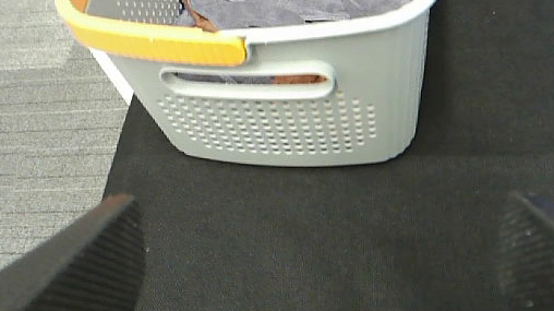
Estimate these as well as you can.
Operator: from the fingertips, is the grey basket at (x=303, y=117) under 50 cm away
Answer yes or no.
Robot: yes
